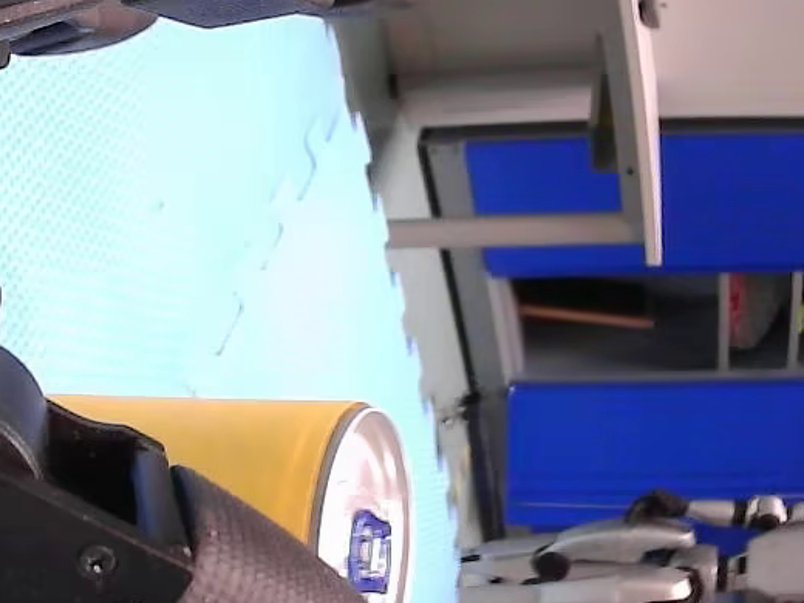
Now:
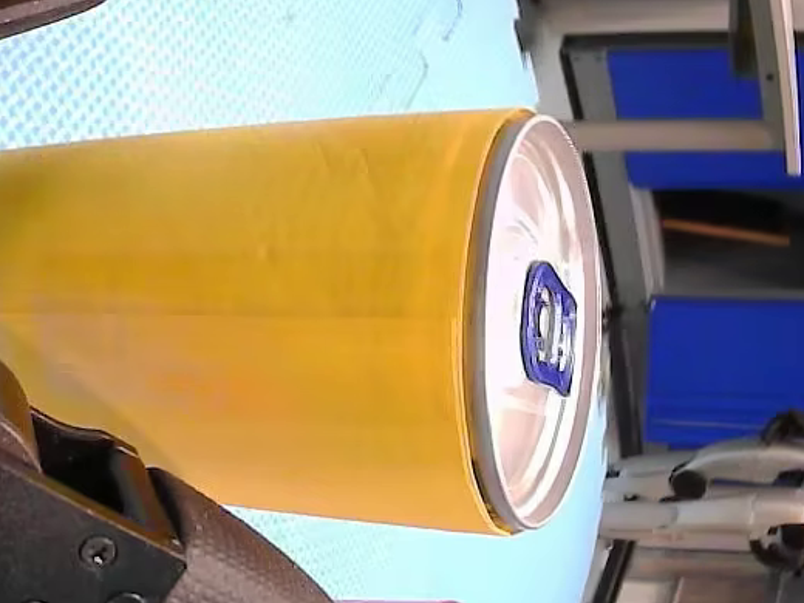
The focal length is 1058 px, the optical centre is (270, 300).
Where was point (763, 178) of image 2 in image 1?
[623, 266]
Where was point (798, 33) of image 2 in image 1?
[663, 120]
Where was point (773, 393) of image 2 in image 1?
[638, 473]
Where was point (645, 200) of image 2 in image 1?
[503, 288]
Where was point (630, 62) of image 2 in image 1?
[488, 154]
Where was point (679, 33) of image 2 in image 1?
[540, 123]
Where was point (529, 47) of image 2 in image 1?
[386, 142]
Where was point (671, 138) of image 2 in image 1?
[528, 234]
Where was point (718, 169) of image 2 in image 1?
[578, 257]
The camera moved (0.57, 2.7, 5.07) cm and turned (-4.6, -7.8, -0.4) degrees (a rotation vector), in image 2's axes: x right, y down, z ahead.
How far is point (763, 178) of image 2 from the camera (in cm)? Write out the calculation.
Same point in image 1: (623, 266)
Lens distortion: too large to triangulate
Estimated depth ≈ 259.1 cm
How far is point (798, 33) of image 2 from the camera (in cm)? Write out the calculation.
Same point in image 1: (663, 120)
Lens distortion: too large to triangulate
Estimated depth ≈ 222.6 cm
